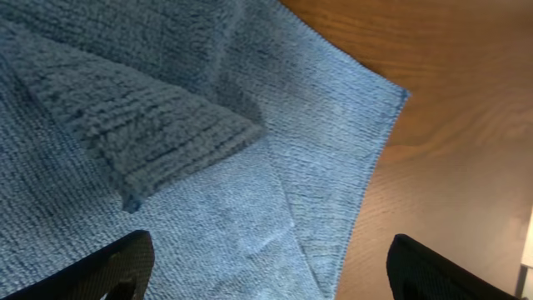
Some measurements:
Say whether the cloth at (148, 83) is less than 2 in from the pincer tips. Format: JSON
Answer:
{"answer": false}
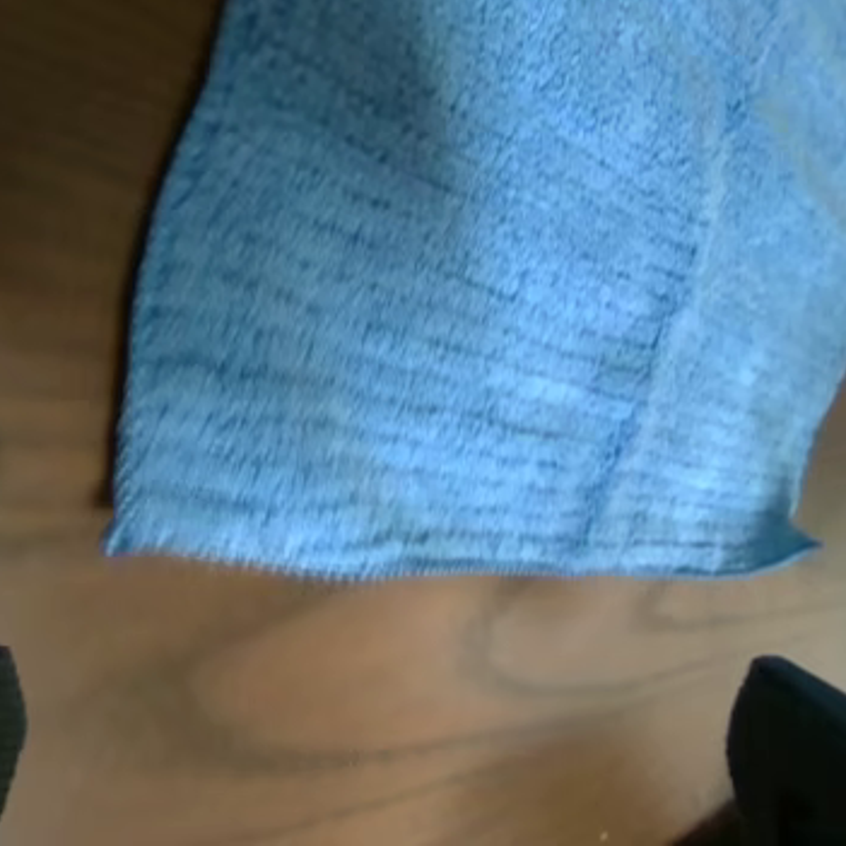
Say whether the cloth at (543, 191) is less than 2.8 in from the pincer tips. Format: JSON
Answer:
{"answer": false}
